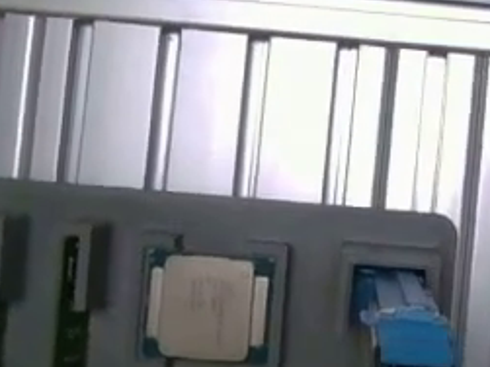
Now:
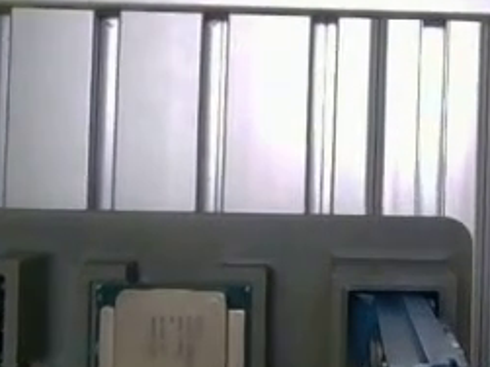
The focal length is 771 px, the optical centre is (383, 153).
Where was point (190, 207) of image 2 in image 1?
[228, 192]
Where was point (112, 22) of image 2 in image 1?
[173, 37]
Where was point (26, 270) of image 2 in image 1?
[95, 234]
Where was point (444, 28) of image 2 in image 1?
[445, 58]
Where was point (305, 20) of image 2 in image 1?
[332, 45]
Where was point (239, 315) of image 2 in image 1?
[263, 281]
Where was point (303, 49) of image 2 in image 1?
[329, 69]
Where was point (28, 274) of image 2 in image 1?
[97, 237]
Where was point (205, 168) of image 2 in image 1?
[242, 161]
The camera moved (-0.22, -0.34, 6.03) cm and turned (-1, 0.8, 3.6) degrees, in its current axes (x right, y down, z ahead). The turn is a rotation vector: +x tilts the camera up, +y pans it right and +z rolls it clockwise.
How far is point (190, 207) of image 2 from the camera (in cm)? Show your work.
In image 1: (228, 192)
Lens distortion: small
Without the rotation = (228, 192) rotated by (1, -0.8, -3.6) degrees = (219, 189)
Disparity in x = 219 - 190 = 29 px
Pixels from centre = 219 - 383 = -164 px
Depth = (focal length * move right - pixels from centre * move ahead) / disparity = (771 * (-0.22) - (-164) * 6.03) / 29 = (-169.62 - (-988.92)) / 29 = 819.3 / 29 = 28.3 cm
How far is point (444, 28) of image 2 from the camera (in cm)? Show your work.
In image 1: (445, 58)
Lens distortion: small
Without the rotation = (445, 58) rotated by (1, -0.8, -3.6) degrees = (428, 41)
Disparity in x = 428 - 444 = -16 px
Pixels from centre = 428 - 383 = 45 px
Depth = (focal length * move right - pixels from centre * move ahead) / disparity = (771 * (-0.22) - 45 * 6.03) / (-16) = (-169.62 - 271.35) / (-16) = -440.97 / (-16) = 27.6 cm
